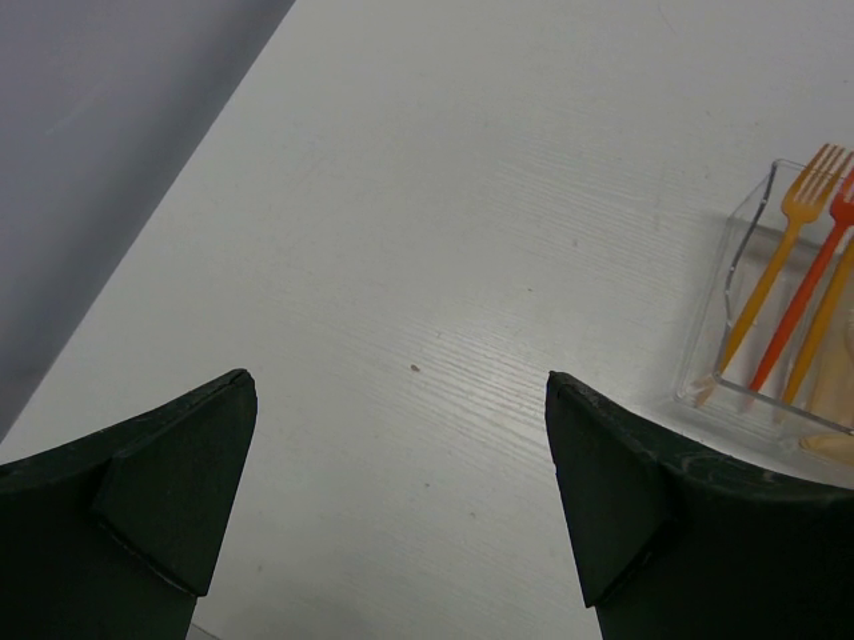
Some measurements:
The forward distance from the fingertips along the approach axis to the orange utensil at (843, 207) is 17.9 centimeters.
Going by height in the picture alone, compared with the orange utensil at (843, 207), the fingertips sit lower.
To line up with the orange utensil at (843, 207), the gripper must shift right.
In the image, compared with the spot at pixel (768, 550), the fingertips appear higher.
